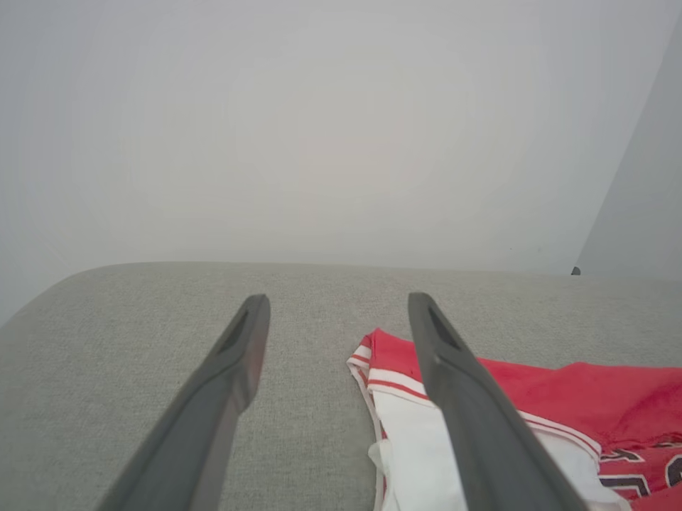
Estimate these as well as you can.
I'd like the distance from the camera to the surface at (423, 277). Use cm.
Depth: 46.1 centimeters.
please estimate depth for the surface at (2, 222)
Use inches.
It's roughly 27.1 inches from the lens.
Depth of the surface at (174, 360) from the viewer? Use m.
Looks like 0.297 meters.
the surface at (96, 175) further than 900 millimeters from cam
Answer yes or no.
no
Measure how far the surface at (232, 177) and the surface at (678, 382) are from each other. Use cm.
About 67.4 centimeters, straight-line.
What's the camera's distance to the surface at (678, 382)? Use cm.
It's 27.2 centimeters away.
